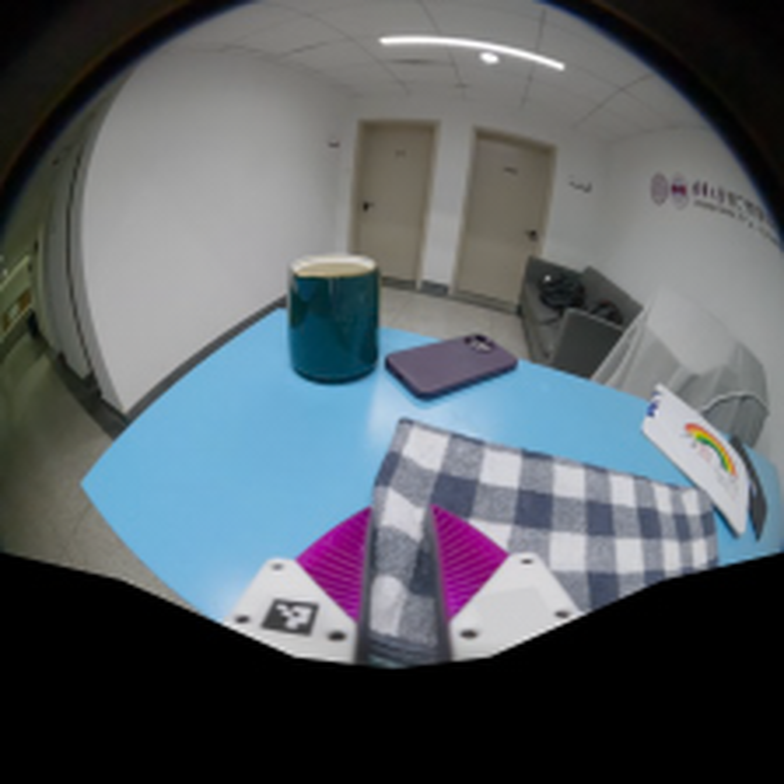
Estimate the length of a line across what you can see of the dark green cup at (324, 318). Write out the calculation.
Physical span ≈ 8.9 cm
Edge pixels: (288, 318), (376, 318)
Span in the image = 376 − 288 = 88 px
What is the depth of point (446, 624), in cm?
6.7
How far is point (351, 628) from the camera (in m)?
0.065
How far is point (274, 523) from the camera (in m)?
0.186
